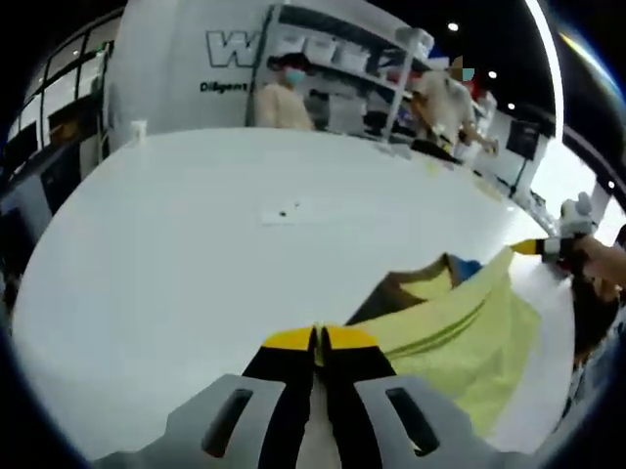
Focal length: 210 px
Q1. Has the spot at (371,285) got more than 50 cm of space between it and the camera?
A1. No

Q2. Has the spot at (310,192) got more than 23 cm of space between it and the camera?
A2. Yes

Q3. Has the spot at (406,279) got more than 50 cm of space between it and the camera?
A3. No

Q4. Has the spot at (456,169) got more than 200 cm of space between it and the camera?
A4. No

